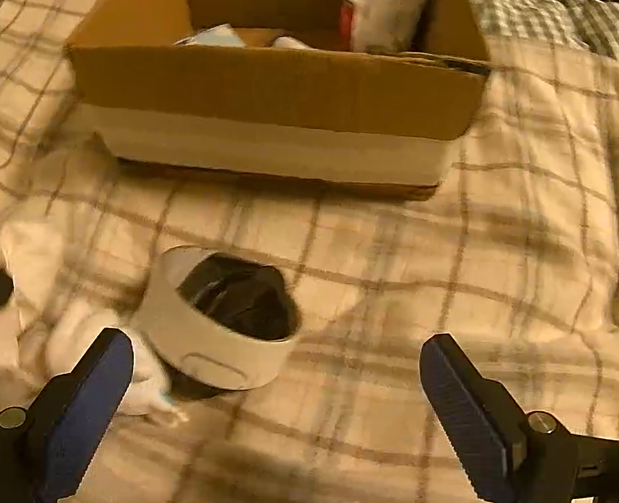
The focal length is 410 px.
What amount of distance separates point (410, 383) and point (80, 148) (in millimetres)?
273

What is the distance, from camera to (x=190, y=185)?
0.830 ft

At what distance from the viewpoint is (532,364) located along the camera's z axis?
0.194 metres

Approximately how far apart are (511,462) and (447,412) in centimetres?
2.8

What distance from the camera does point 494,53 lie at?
29.4cm

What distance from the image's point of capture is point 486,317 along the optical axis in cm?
21.2

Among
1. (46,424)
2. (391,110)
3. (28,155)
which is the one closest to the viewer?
(46,424)

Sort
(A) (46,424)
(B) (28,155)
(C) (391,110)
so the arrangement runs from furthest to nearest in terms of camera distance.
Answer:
1. (B) (28,155)
2. (C) (391,110)
3. (A) (46,424)

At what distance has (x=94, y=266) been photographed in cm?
23.0

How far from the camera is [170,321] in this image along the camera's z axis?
0.177 metres

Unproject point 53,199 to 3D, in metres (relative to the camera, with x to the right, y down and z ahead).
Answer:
(-0.179, -0.034, 0.248)

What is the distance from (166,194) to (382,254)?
0.457ft

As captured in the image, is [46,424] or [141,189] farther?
[141,189]

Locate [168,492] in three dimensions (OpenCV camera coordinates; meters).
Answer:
(-0.059, 0.107, 0.150)

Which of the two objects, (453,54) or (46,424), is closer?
(46,424)

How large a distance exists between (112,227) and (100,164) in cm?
5.6

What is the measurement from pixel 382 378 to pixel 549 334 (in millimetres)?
104

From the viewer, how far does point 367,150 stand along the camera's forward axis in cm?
21.4

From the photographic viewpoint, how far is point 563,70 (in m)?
0.286

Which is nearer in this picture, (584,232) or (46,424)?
(46,424)

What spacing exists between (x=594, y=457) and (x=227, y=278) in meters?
0.170

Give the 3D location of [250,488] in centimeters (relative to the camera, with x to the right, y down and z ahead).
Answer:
(-2.4, 10.4, 15.7)

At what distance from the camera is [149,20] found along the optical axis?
0.245 meters
